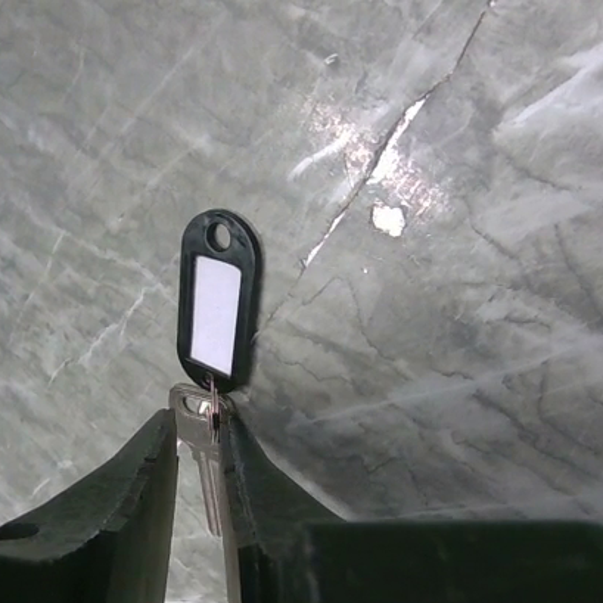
fingers to the black-rimmed white tag located at (220, 272) forward along the gripper's pointing direction ... 0.02 m
